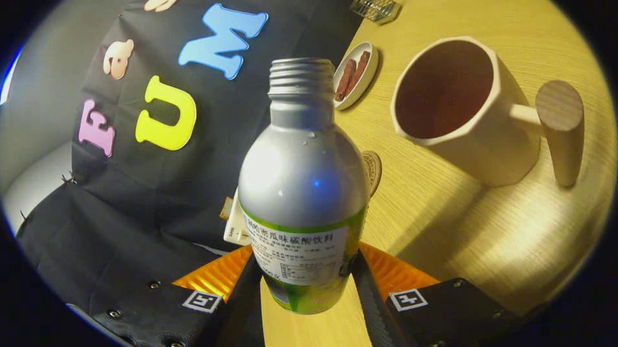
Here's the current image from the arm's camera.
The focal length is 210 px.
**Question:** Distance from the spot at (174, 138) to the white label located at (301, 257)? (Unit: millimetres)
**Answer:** about 863 mm

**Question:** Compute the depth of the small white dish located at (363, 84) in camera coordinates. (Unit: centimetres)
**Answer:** about 40.0 cm

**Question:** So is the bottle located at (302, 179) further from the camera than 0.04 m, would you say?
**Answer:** yep

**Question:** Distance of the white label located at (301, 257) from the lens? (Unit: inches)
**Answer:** about 3.7 in

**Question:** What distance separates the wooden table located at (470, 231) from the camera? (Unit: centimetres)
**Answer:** about 15.1 cm

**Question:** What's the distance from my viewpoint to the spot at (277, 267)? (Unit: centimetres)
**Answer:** about 10.3 cm

